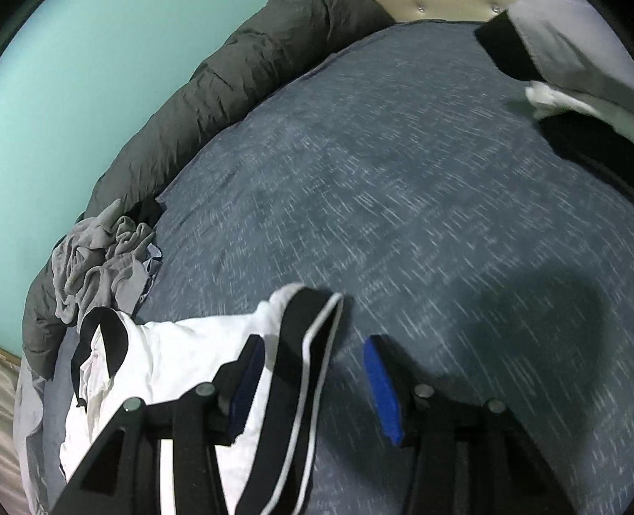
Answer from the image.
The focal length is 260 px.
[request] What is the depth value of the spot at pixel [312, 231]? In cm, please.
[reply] 18.7 centimeters
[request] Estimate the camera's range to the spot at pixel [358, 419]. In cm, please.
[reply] 10.3 centimeters
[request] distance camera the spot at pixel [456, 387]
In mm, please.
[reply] 88 millimeters
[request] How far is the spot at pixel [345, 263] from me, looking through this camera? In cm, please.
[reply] 15.7 centimeters
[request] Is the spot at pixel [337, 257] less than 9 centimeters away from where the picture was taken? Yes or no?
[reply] No
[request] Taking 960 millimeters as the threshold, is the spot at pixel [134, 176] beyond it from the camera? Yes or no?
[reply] No
